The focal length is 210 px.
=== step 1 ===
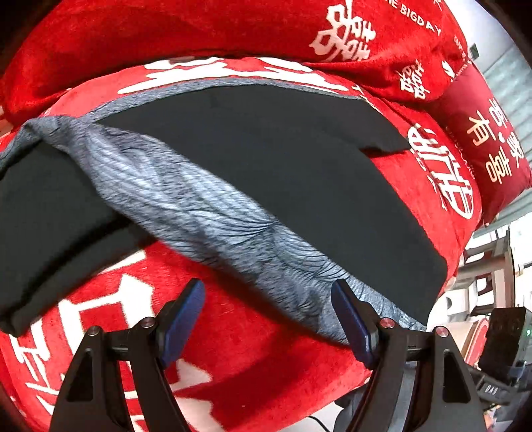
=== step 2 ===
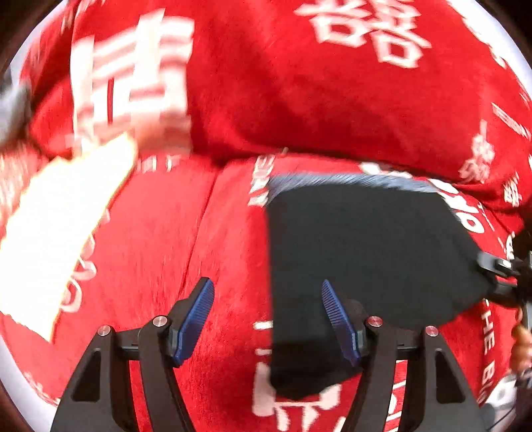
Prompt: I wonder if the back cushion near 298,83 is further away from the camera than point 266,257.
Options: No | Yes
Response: Yes

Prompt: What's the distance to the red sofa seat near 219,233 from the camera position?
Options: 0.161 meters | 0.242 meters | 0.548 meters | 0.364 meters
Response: 0.242 meters

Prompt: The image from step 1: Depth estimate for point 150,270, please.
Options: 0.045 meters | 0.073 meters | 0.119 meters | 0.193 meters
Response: 0.119 meters

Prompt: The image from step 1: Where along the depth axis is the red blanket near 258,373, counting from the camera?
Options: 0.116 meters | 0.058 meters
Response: 0.116 meters

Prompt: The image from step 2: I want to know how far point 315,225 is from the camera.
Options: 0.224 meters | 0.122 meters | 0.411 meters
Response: 0.224 meters

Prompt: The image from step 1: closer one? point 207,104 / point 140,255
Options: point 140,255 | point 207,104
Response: point 140,255

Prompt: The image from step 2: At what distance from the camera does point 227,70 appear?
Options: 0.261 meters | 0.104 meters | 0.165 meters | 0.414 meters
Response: 0.261 meters

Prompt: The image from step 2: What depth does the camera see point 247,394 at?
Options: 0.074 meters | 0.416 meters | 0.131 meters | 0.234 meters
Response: 0.131 meters

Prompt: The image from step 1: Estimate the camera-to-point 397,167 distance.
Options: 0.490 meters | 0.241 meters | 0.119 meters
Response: 0.241 meters

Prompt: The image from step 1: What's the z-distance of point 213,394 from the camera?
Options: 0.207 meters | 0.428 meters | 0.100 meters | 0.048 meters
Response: 0.100 meters

